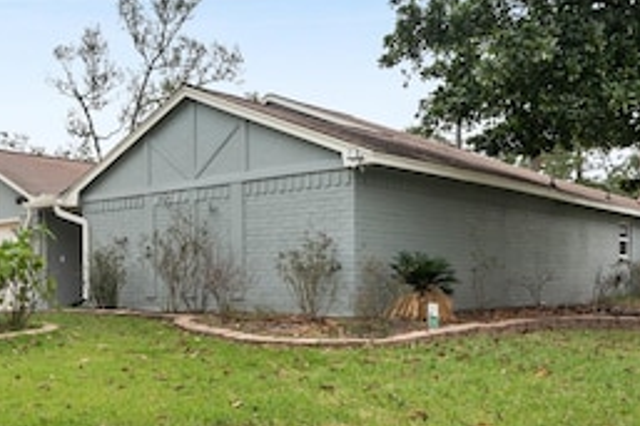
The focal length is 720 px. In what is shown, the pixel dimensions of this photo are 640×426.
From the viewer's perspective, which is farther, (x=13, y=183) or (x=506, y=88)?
(x=13, y=183)

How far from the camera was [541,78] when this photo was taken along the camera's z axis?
34.6 ft

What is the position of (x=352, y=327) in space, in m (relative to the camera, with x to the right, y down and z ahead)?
(0.40, 1.54, 9.35)

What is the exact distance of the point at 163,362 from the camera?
674cm

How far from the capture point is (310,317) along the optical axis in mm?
10289

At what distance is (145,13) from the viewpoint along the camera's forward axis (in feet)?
102

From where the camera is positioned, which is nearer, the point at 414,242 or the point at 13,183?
the point at 414,242

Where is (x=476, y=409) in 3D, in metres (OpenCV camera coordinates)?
(1.07, 1.38, 4.94)

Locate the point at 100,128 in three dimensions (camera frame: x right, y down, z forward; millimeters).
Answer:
(-9813, -3633, 31643)

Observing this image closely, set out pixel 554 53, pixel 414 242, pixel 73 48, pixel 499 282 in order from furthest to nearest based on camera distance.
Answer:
pixel 73 48, pixel 499 282, pixel 414 242, pixel 554 53

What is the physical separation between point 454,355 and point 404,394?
2.26m

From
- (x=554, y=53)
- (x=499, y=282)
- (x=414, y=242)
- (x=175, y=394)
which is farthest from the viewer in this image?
(x=499, y=282)

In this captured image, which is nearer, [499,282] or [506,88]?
[506,88]

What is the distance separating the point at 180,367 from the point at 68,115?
27.3m

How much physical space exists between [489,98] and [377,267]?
2.96 meters

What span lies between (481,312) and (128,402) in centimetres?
924

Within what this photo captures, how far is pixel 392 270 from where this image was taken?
439 inches

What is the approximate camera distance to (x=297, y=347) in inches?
302

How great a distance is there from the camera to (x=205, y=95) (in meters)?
12.6

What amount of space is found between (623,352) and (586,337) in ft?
4.83

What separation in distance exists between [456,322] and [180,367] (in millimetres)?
5282

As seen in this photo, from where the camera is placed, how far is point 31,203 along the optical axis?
15298mm

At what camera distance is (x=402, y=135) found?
1730 cm
